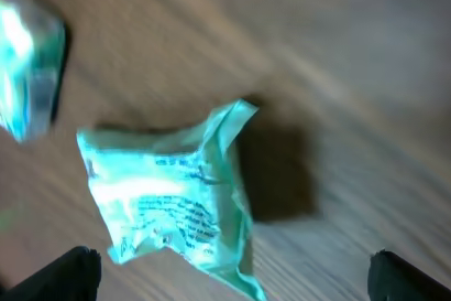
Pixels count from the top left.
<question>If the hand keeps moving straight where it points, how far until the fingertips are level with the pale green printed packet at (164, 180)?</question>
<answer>Roughly 5.0 cm ahead of the tips.</answer>
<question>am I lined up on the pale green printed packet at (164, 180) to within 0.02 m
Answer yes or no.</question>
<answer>No</answer>
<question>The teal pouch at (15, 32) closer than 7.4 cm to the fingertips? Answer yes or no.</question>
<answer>No</answer>
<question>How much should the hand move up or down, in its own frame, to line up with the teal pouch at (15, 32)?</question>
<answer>Move 4.5 cm up.</answer>
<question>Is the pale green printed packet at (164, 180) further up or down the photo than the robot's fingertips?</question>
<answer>In the photo, the pale green printed packet at (164, 180) appears further up.</answer>
